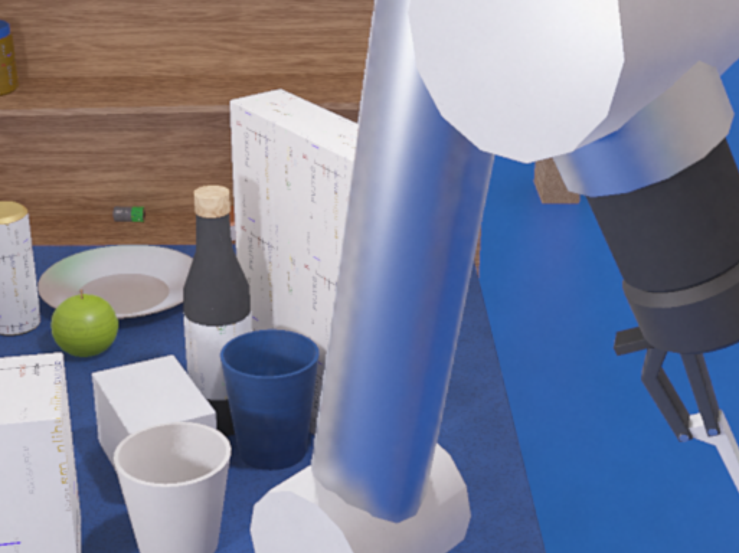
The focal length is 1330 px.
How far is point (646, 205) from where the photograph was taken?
57.6cm

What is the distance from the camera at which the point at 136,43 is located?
85.56 inches

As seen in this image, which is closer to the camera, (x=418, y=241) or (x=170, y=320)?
(x=418, y=241)

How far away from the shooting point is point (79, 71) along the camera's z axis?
2.185 m

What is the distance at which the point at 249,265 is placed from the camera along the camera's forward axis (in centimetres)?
124.0

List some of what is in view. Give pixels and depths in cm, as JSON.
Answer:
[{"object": "can", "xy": [7, 268], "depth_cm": 135.6}, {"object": "cup", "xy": [175, 510], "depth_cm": 101.8}, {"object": "box", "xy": [26, 477], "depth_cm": 97.1}]

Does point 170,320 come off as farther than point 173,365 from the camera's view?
Yes

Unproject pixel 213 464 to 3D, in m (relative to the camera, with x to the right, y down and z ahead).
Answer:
(-0.126, 0.152, 1.077)

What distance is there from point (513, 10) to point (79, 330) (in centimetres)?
87.9

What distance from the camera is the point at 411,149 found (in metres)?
0.731

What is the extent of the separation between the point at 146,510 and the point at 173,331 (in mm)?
403

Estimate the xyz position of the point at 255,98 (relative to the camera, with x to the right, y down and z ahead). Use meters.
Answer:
(-0.102, -0.159, 1.192)

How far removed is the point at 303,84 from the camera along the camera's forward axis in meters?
2.166

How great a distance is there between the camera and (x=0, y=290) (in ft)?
4.480

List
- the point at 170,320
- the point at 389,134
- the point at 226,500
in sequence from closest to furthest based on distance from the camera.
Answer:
the point at 389,134 → the point at 226,500 → the point at 170,320

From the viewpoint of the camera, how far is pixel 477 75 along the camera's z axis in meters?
0.549

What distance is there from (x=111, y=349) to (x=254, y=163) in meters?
0.304

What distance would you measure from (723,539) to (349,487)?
1.608 m
